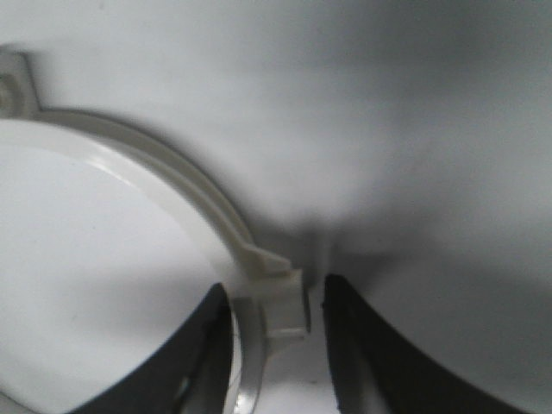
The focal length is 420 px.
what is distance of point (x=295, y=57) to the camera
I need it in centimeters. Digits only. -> 10.7
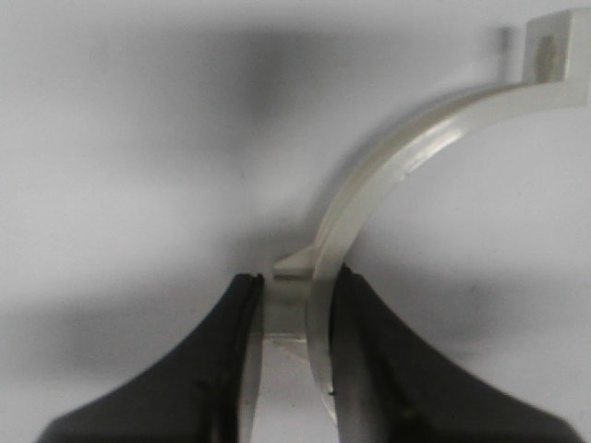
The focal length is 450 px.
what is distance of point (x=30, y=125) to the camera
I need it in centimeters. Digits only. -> 11.7
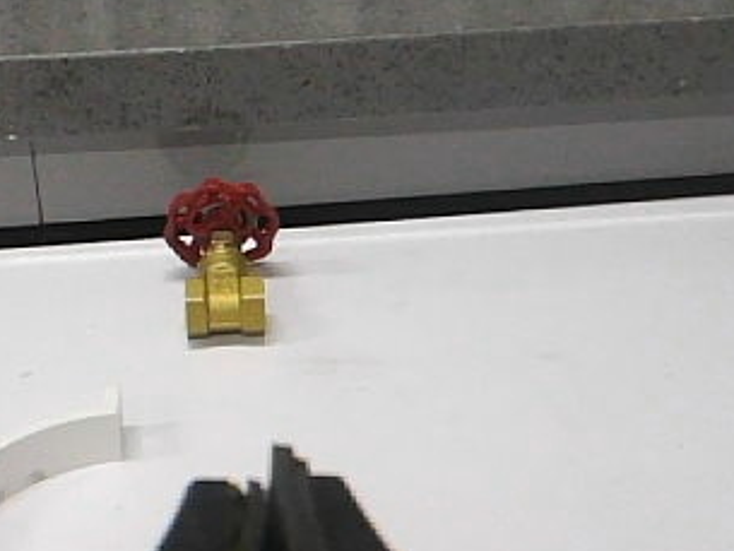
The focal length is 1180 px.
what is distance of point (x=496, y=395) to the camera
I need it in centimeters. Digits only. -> 45.9
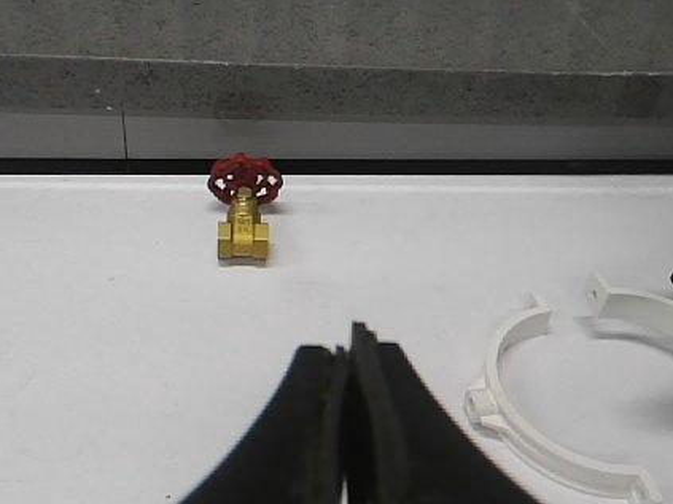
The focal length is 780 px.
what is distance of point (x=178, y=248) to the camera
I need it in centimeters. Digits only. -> 52.4
